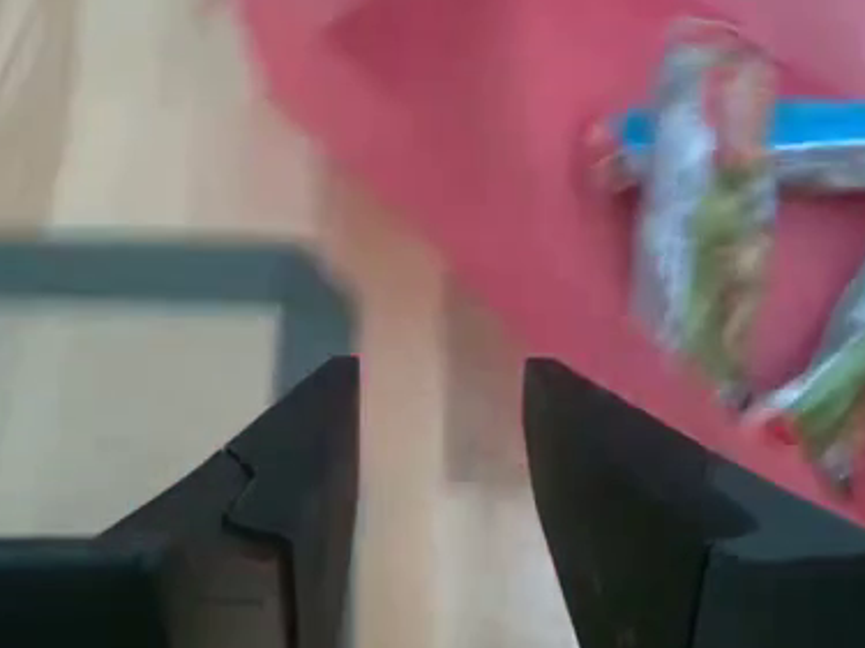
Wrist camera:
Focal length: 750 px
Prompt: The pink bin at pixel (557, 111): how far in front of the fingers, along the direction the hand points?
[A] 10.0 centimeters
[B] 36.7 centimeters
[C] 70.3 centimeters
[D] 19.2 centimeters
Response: D

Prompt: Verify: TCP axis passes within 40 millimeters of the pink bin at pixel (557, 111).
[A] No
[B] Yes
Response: A

